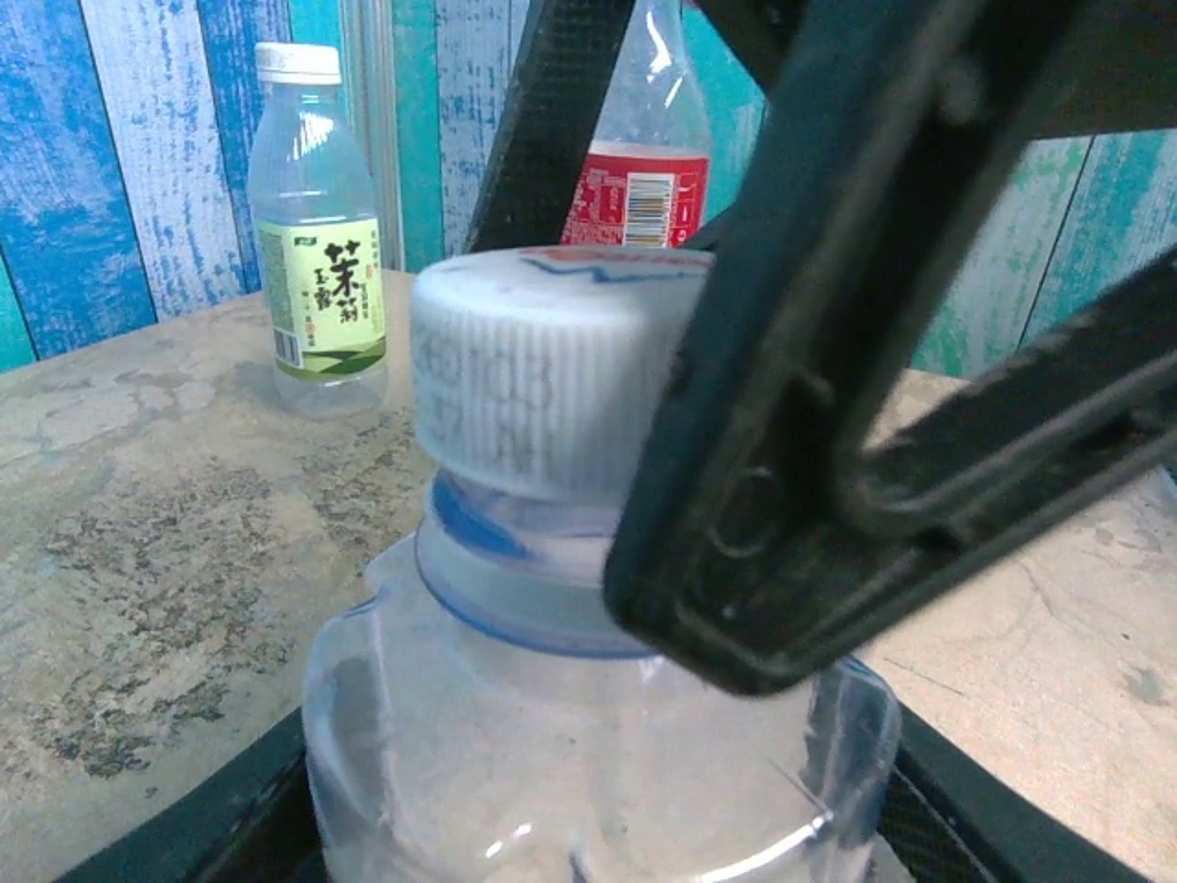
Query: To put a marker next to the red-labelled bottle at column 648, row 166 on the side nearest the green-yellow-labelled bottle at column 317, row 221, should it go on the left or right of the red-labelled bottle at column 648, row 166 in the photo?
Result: left
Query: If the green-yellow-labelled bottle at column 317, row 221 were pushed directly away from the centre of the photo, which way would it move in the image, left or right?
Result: left
